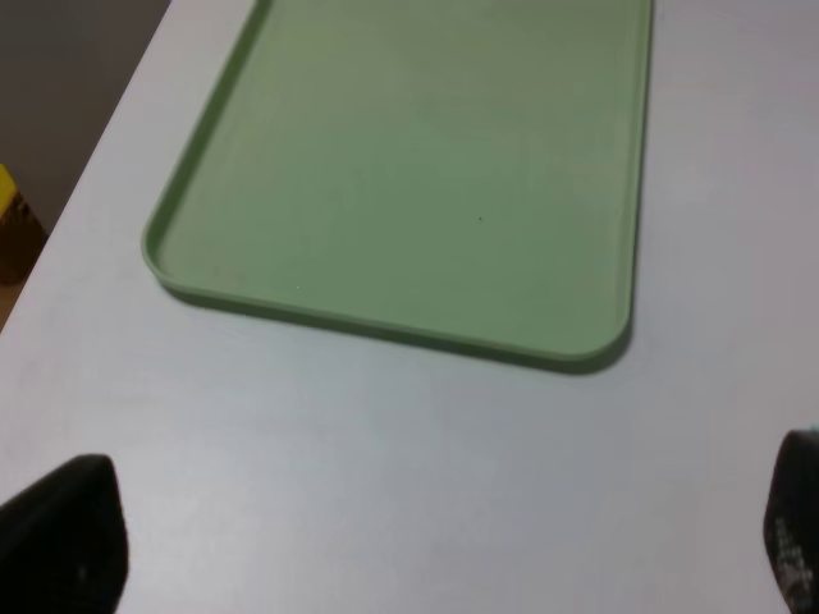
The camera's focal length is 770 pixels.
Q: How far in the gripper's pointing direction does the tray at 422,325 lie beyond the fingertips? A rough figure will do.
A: 10 inches
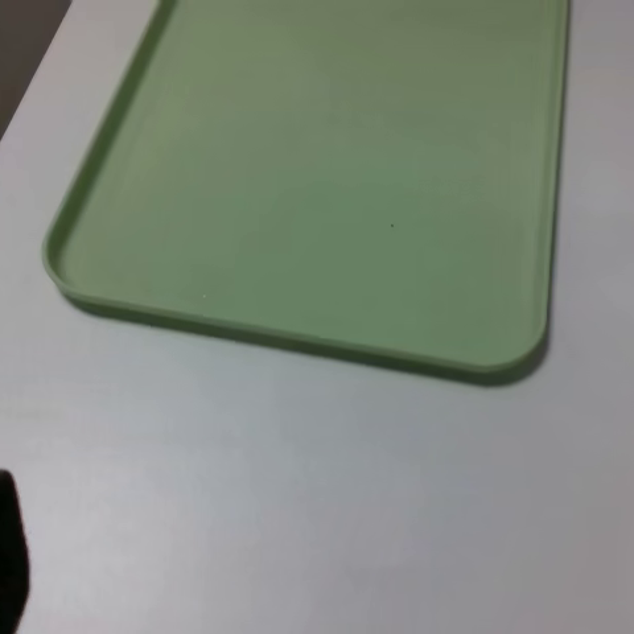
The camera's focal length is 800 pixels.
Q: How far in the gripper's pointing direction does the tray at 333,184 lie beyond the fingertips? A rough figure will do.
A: 13 inches
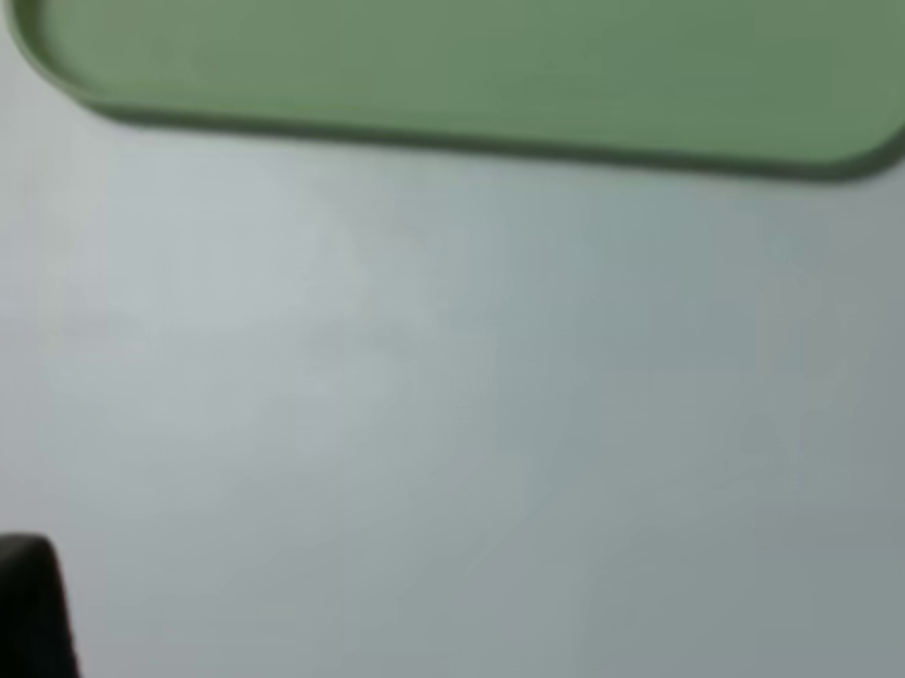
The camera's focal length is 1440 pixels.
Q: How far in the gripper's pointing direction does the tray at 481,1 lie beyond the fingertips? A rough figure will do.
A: 12 inches
